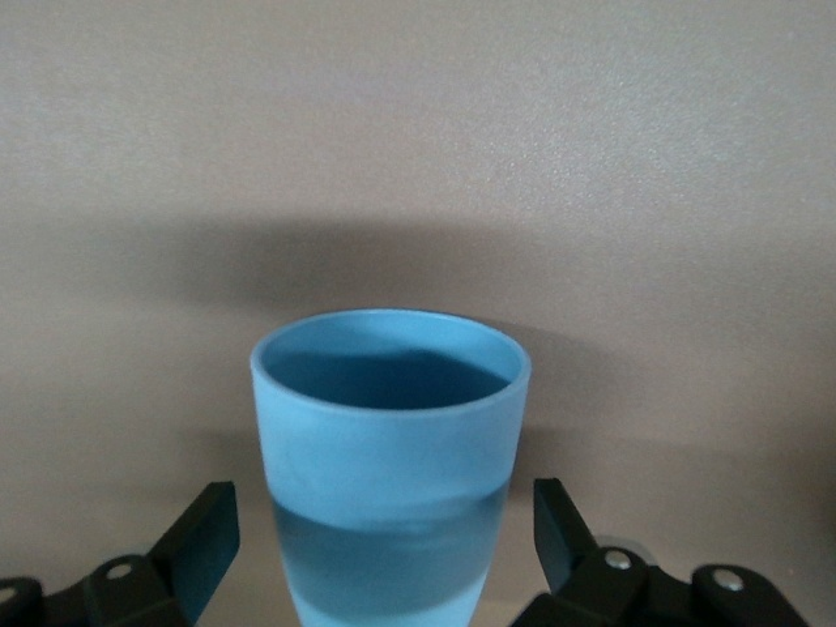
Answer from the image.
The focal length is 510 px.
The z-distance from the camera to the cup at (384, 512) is 119 mm.
